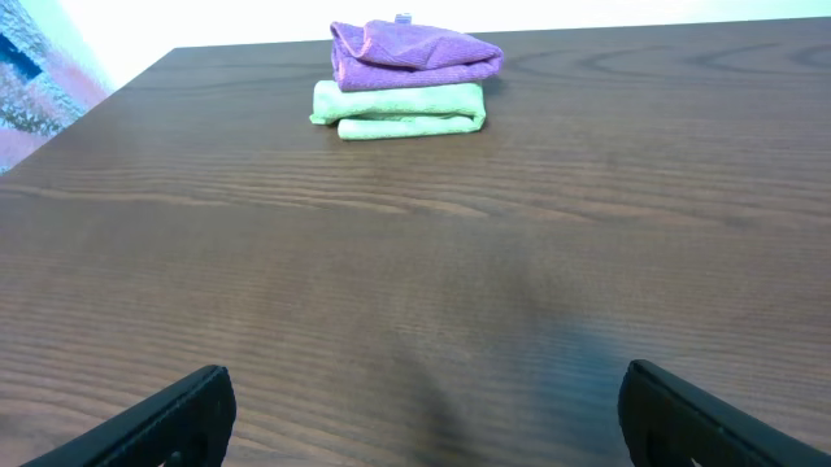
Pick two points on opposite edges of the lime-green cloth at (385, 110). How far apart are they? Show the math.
Physical span ≈ 16.2 cm
Edge pixels: (313, 109), (485, 112)
Span in pixels = √((485 − 313)² + (112 − 109)²) = 172 px
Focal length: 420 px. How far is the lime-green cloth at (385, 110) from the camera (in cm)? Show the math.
Depth = focal length × physical span ÷ span in pixels = 420 × 16.2 ÷ 172 = 39.6 cm
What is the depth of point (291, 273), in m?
0.30
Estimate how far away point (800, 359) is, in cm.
21.6
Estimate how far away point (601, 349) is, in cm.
23.3
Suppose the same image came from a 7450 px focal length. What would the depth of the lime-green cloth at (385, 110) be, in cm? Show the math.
Depth = focal length × physical span ÷ span in pixels = 7450 × 16.2 ÷ 172 = 701.7 cm
